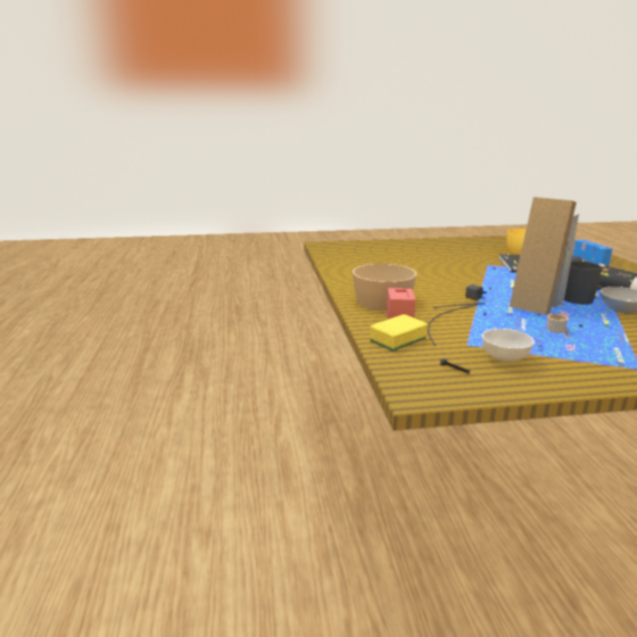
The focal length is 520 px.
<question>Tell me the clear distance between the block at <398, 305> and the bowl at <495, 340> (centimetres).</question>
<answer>approx. 16.0cm</answer>
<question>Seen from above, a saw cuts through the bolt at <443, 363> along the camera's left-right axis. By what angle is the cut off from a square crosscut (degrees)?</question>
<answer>approx. 42°</answer>
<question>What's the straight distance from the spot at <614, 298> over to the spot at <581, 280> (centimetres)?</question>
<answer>approx. 8.3cm</answer>
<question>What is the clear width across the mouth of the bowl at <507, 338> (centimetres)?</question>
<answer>approx. 8.5cm</answer>
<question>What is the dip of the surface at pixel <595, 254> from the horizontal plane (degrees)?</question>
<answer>approx. 89°</answer>
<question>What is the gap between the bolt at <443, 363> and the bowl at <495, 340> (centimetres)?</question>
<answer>approx. 6.4cm</answer>
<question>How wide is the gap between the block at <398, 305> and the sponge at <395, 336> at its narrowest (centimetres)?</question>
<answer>approx. 1.2cm</answer>
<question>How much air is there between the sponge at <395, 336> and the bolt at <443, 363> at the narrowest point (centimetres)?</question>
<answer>approx. 9.1cm</answer>
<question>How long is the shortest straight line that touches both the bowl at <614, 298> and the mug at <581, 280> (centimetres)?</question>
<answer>approx. 1.0cm</answer>
